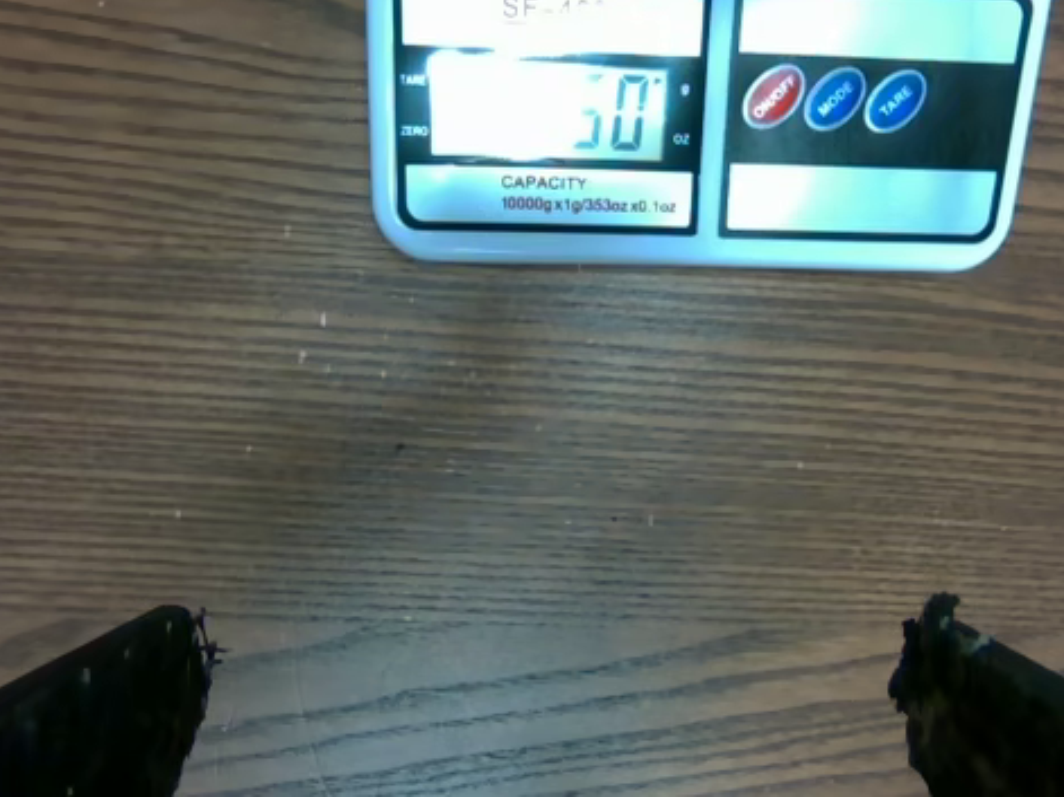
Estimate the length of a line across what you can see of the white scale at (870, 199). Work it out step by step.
Physical size ≈ 15.1 cm
Edge pixels: (371, 127), (1026, 127)
Size in the image = 1026 - 371 = 655 px
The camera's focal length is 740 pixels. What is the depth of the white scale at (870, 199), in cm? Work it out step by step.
Distance = focal length × physical size / size in the image = 740 × 15.1 / 655 = 17.1 cm
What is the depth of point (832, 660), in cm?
20.5
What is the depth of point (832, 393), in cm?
19.5
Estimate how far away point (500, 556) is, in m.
0.193
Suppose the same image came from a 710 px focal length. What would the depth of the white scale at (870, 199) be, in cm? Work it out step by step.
Distance = focal length × physical size / size in the image = 710 × 15.1 / 655 = 16.4 cm
